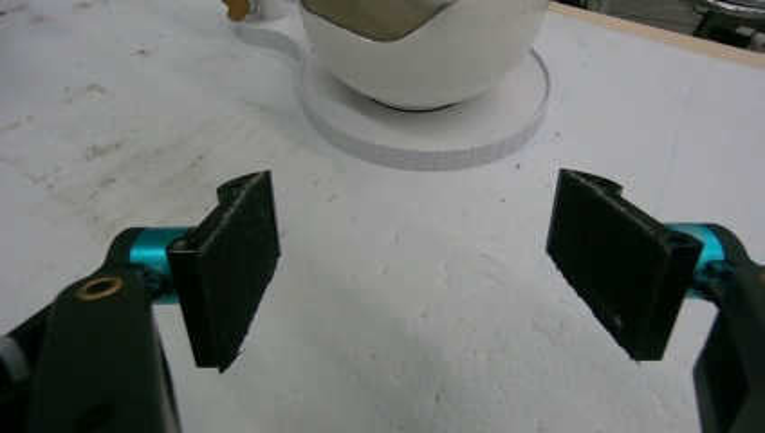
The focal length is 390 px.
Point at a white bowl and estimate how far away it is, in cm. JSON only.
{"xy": [423, 69], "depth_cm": 18.6}
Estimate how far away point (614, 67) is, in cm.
28.9
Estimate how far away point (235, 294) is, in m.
0.085
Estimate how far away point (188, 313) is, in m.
0.075
